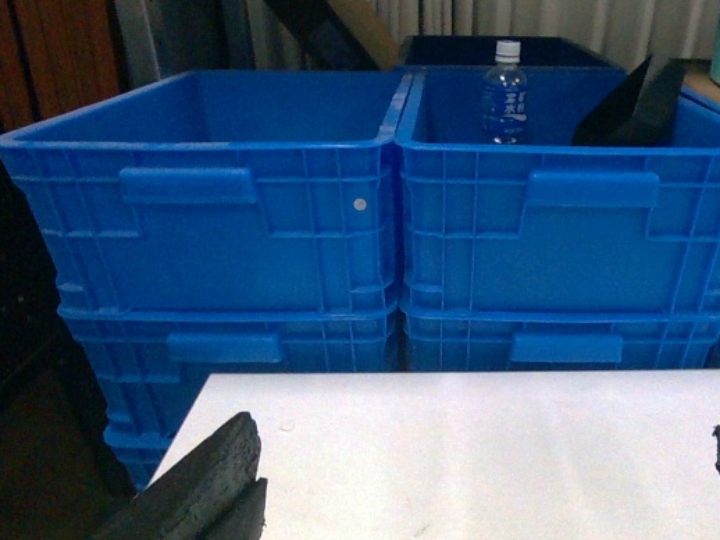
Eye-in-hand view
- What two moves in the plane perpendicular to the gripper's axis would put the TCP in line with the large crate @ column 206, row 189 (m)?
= 0.194 left; 0.075 down
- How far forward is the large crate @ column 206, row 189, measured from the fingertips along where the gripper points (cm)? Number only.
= 35.1
